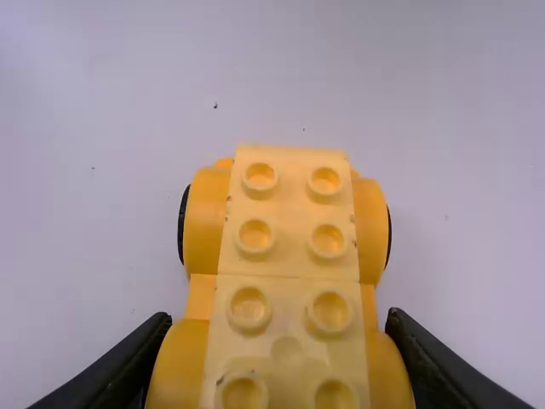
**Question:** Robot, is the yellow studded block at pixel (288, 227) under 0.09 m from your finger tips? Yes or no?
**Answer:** Yes

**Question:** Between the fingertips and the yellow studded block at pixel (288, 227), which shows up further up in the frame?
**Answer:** The yellow studded block at pixel (288, 227)

